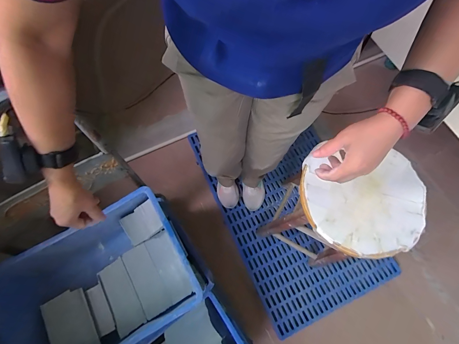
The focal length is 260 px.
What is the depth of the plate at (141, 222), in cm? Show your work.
Endpoints: (125, 232), (158, 213)
Actual size: about 11.3 cm
Size in pixels = sqrt((158 - 125)^2 + (232 - 213)^2) = 38 px
Distance = focal length * actual size / size in pixels = 260 * 11.3 / 38 = 77.3 cm
